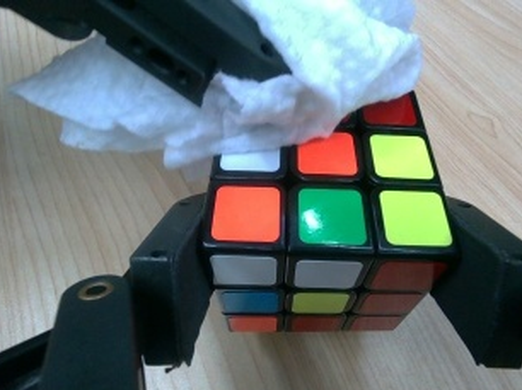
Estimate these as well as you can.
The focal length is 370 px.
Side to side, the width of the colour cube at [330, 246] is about 51 millimeters.
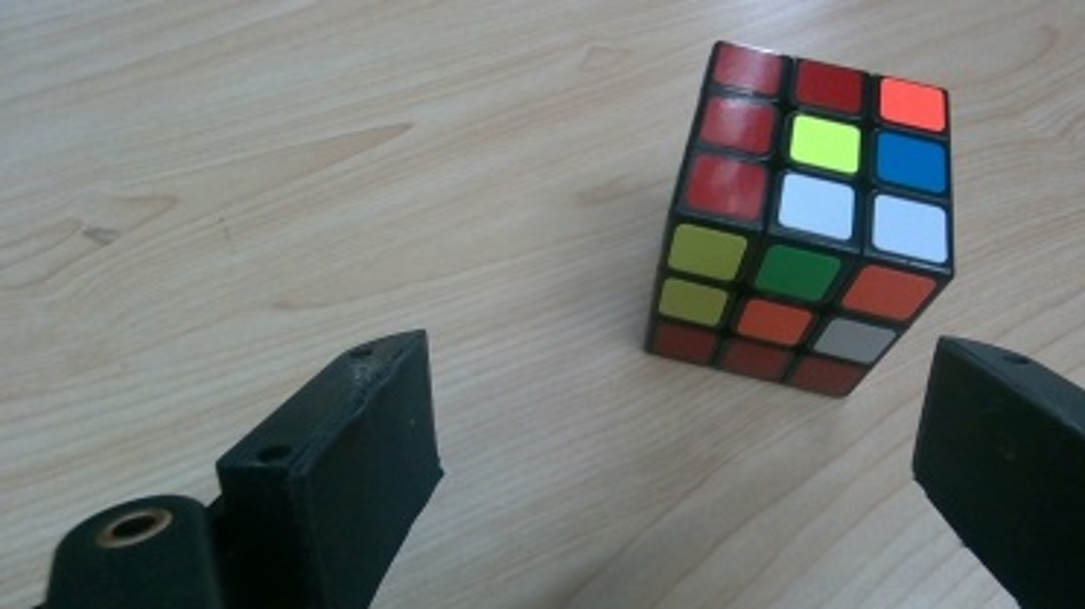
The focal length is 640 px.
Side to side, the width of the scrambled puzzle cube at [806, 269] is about 54 millimeters.
